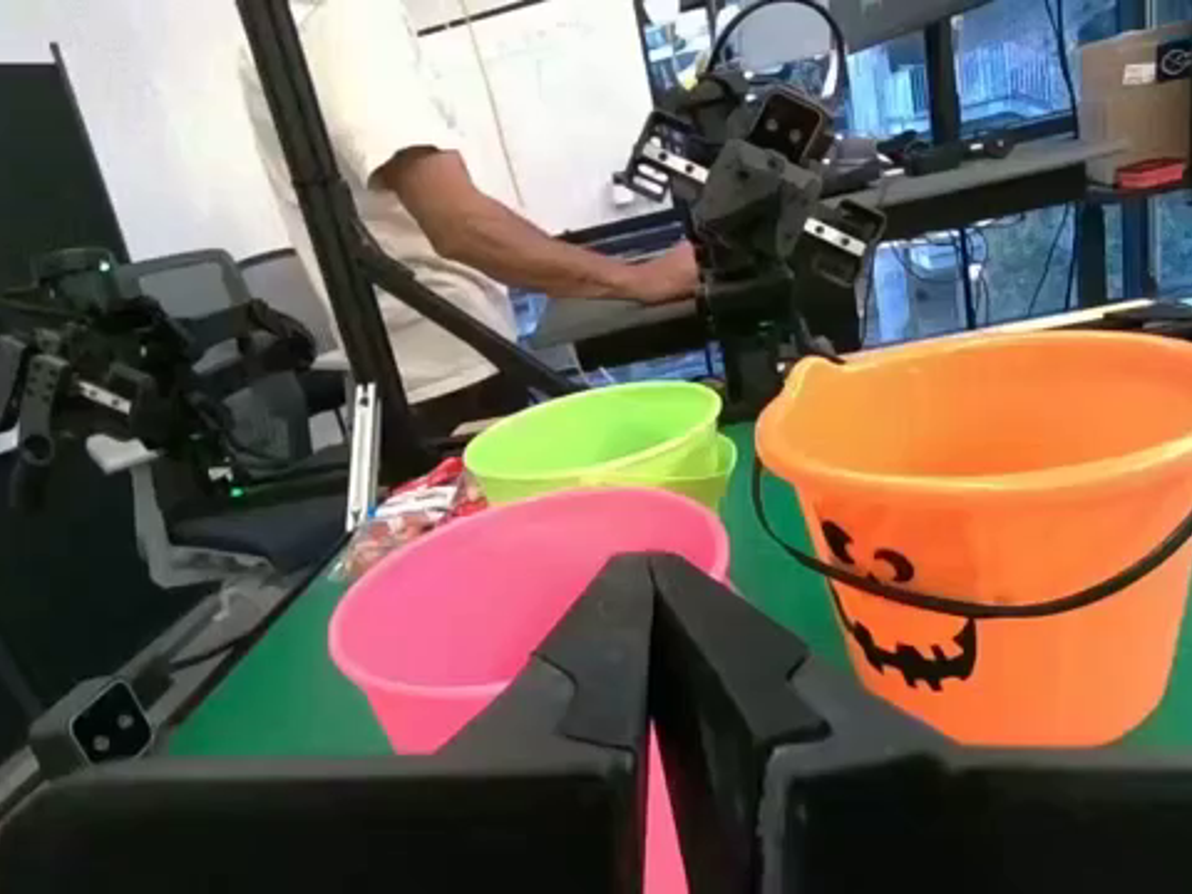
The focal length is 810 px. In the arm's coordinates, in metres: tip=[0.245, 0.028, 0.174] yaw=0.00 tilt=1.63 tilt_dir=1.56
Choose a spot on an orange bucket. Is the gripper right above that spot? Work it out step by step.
Orange bucket: pixel (1004, 641)
Spot straight below the gripper: below the picture
Gap right in the picture ~ 0.108 m
Gap up in the picture ~ 0.138 m
Picture right, in the arm's axes = (cos(yaw), sin(yaw)) = (cos(0.00), sin(0.00)) = (1.000, 0.000)
Picture up, in the arm's axes = (-sin(yaw), cos(yaw)) = (0.000, 1.000)
Move = gap right * picture right + gap up * picture up = 0.108 * (1.000, 0.000) + 0.138 * (0.000, 1.000) = (0.108, 0.138) m
New position = tip + move = (0.245, 0.028) + (0.108, 0.138) = (0.353, 0.166) m
Length of the move = sqrt(0.108**2 + 0.138**2) = 0.175 m
Lined up (within 0.02 m)? 0.175 >= 0.02, so no
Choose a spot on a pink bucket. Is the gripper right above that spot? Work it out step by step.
Pink bucket: pixel (443, 622)
Spot straight below the gripper: below the picture
Gap right in the picture ~ -0.094 m
Gap up in the picture ~ 0.206 m
Picture right, in the arm's axes = (cos(yaw), sin(yaw)) = (cos(0.00), sin(0.00)) = (1.000, 0.000)
Picture up, in the arm's axes = (-sin(yaw), cos(yaw)) = (0.000, 1.000)
Move = gap right * picture right + gap up * picture up = -0.094 * (1.000, 0.000) + 0.206 * (0.000, 1.000) = (-0.094, 0.206) m
New position = tip + move = (0.245, 0.028) + (-0.094, 0.206) = (0.151, 0.234) m
Length of the move = sqrt((-0.094)**2 + 0.206**2) = 0.226 m
Lined up (within 0.02 m)? 0.226 >= 0.02, so no
